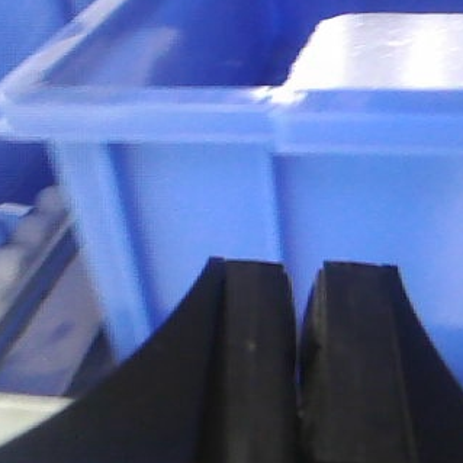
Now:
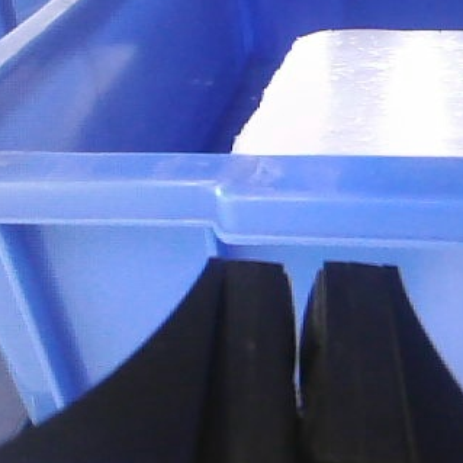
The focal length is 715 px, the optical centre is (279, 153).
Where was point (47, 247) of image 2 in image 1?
[134, 164]
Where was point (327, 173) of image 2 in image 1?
[357, 97]
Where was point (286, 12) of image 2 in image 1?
[310, 0]
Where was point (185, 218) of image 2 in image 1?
[249, 133]
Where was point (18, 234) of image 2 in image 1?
[113, 153]
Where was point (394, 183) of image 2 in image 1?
[407, 103]
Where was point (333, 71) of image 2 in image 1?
[354, 48]
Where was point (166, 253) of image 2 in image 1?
[230, 167]
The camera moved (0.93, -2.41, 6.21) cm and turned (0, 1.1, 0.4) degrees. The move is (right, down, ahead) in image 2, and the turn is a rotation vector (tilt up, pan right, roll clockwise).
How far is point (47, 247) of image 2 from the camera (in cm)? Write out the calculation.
Same point in image 1: (134, 164)
Lens distortion: small
Without the rotation = (134, 164) rotated by (0, -1.1, -0.4) degrees = (120, 165)
Shift in y = 165 - 247 = -82 px
Pixels from centre = 165 - 153 = 12 px
Depth = (focal length · move down - pixels from centre · move ahead) / shift = (715 · (-2.41) - 12 · 6.21) / (-82) = (-1723.15 - 74.52) / (-82) = -1797.67 / (-82) = 21.9 cm
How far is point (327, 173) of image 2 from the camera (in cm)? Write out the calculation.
Same point in image 1: (357, 97)
Lens distortion: small
Without the rotation = (357, 97) rotated by (0, -1.1, -0.4) degrees = (343, 97)
Shift in y = 97 - 173 = -76 px
Pixels from centre = 97 - 153 = -56 px
Depth = (focal length · move down - pixels from centre · move ahead) / shift = (715 · (-2.41) - (-56) · 6.21) / (-76) = (-1723.15 - (-347.76)) / (-76) = -1375.39 / (-76) = 18.1 cm
